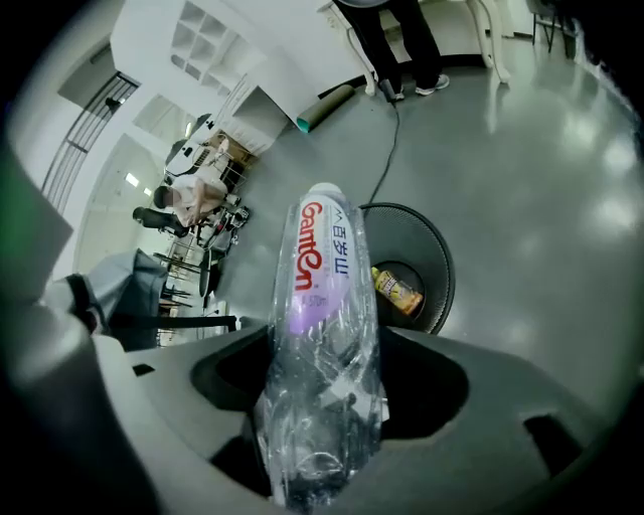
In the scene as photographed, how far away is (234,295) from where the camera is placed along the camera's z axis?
35.66 inches

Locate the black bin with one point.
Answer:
(439,264)

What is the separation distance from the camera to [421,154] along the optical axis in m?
0.479

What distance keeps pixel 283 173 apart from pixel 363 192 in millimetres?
784

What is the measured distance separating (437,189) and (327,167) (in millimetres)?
572

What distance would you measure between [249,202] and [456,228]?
148.7cm

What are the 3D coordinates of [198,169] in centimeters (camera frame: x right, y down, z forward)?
(-169.9, -111.8, 154.2)

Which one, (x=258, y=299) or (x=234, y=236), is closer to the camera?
(x=258, y=299)

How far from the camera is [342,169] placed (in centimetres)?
69.9

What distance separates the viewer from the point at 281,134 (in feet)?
5.213

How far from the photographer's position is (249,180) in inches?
61.95

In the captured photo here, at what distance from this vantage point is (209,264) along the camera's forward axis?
3.414ft

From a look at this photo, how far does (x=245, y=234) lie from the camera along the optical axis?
109.8cm

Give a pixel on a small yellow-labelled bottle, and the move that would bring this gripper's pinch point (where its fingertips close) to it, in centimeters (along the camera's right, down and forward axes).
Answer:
(397, 289), offset (18.2, 3.5, 23.3)

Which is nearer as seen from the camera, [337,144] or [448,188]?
[448,188]

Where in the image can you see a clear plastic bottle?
(319, 266)

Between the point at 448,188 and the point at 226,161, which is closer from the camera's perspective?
the point at 448,188

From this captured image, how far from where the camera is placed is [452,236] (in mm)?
354

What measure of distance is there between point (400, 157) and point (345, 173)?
0.261 metres

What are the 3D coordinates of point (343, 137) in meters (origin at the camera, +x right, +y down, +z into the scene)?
(0.114, -0.711, 0.803)
